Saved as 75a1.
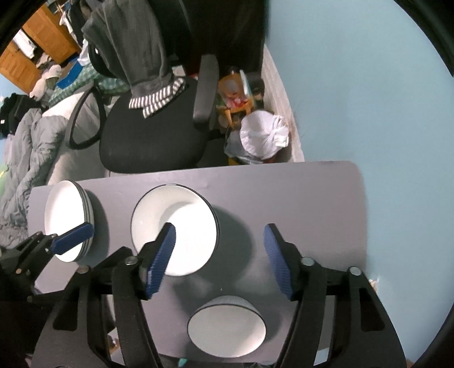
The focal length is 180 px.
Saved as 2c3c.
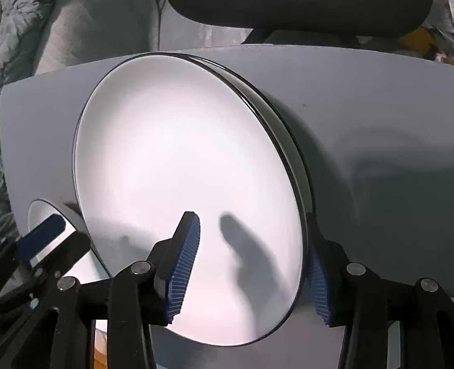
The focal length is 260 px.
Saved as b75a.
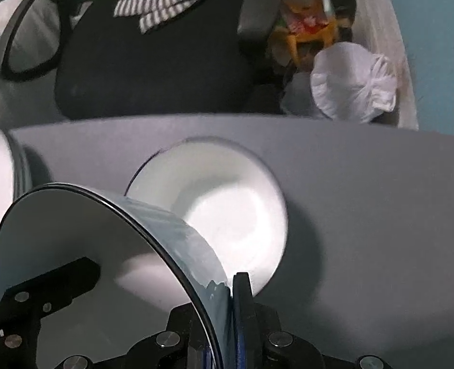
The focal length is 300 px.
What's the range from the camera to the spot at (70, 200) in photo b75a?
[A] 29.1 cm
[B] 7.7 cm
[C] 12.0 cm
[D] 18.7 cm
C
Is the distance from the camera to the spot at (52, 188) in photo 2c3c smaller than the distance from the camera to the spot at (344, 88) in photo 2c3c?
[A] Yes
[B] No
B
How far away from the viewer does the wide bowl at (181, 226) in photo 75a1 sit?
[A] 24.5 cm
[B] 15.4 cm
A
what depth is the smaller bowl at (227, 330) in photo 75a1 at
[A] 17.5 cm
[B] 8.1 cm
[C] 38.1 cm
A
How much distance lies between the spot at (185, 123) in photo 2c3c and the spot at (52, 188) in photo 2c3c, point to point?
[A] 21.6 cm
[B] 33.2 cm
A
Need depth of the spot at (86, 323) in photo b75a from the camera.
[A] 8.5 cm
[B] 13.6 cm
B
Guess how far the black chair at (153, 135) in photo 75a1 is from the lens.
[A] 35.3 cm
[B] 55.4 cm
B
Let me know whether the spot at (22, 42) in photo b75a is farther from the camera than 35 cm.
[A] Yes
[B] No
A
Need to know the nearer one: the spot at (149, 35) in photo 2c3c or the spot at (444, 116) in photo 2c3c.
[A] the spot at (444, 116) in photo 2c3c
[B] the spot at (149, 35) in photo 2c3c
A
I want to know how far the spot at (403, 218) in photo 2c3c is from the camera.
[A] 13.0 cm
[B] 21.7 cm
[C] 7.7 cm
A
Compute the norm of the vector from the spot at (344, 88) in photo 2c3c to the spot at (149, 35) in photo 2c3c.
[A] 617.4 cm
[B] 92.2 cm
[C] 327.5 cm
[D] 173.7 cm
B
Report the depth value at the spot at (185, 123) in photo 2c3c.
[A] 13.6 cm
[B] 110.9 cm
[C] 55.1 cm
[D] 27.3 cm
A
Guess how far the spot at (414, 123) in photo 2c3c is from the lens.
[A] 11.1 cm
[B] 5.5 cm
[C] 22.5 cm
A
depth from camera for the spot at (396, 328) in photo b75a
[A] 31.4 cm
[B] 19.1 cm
B
